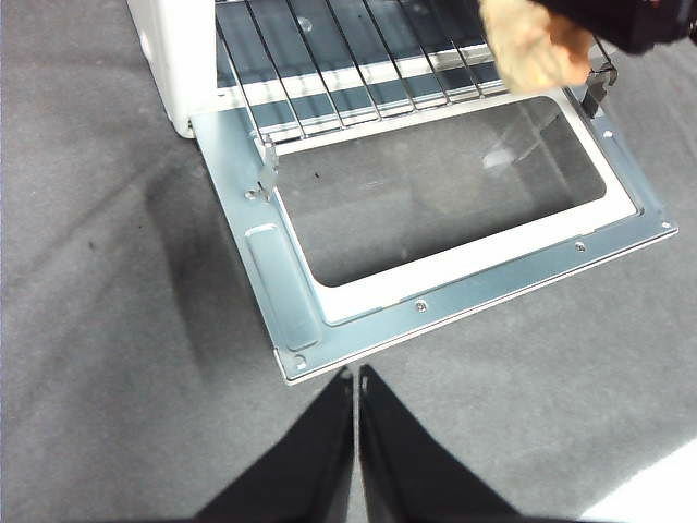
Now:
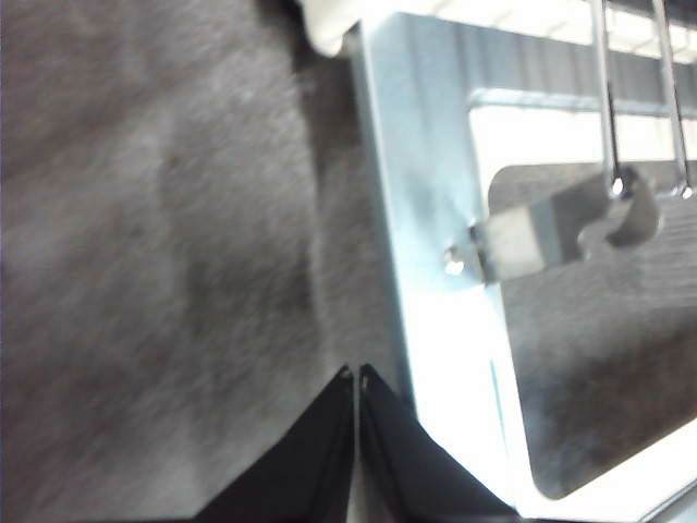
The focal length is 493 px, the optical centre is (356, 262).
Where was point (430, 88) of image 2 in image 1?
[232, 134]
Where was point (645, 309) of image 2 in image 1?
[458, 216]
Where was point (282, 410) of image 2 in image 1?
[214, 287]
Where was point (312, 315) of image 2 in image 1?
[223, 247]
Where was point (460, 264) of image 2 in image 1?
[255, 196]
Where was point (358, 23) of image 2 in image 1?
[190, 123]
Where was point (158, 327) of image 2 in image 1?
[152, 260]
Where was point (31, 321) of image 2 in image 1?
[104, 263]
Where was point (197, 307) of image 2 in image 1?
[168, 250]
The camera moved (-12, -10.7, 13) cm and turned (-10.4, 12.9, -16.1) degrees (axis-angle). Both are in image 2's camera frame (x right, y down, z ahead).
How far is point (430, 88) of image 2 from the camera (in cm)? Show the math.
Match in image 1: (232, 134)
Lens distortion: small
With the camera's turn undone = (232, 134) rotated by (10.4, -12.9, 16.1) degrees = (153, -34)
Disparity in x = 153 - 430 = -277 px
Pixels from centre = 153 - 356 = -203 px
Depth = (focal length * move right - pixels from centre * move ahead) / disparity = (493 * (-12) - (-203) * 13) / (-277) = (-5916 - (-2639)) / (-277) = -3277 / (-277) = 11.8 cm
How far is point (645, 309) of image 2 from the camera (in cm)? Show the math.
Match in image 1: (458, 216)
Lens distortion: small
With the camera's turn undone = (458, 216) rotated by (10.4, -12.9, 16.1) degrees = (369, 141)
Disparity in x = 369 - 645 = -276 px
Pixels from centre = 369 - 356 = 13 px
Depth = (focal length * move right - pixels from centre * move ahead) / disparity = (493 * (-12) - 13 * 13) / (-276) = (-5916 - 169) / (-276) = -6085 / (-276) = 22.0 cm
